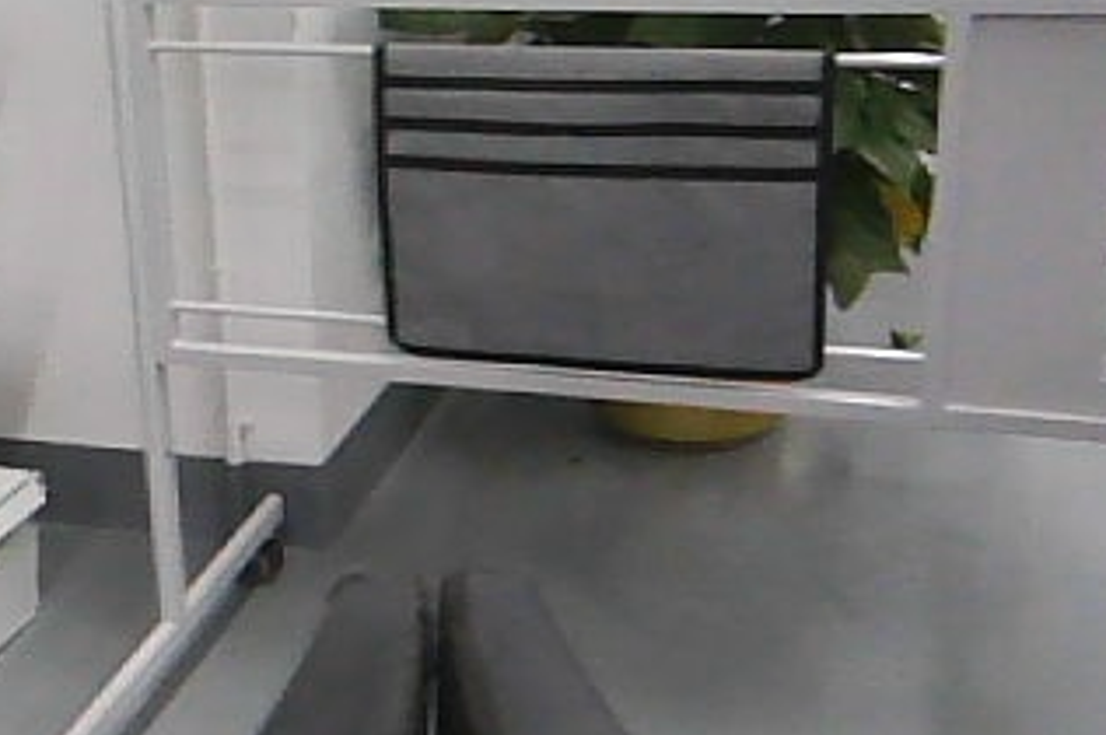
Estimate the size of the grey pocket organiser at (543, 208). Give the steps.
Actual size: about 38.6 cm
Endpoints: (384, 206), (821, 214)
Apparent size = sqrt((821 - 384)^2 + (214 - 206)^2) = 437 px
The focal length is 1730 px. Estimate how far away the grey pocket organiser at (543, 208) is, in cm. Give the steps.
Distance = focal length * actual size / apparent size = 1730 * 38.6 / 437 = 152.8 cm
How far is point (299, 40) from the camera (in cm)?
190.2
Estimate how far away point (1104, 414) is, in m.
1.449
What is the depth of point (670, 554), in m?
2.070
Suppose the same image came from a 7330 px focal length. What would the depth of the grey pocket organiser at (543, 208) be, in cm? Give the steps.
Distance = focal length * actual size / apparent size = 7330 * 38.6 / 437 = 647.5 cm
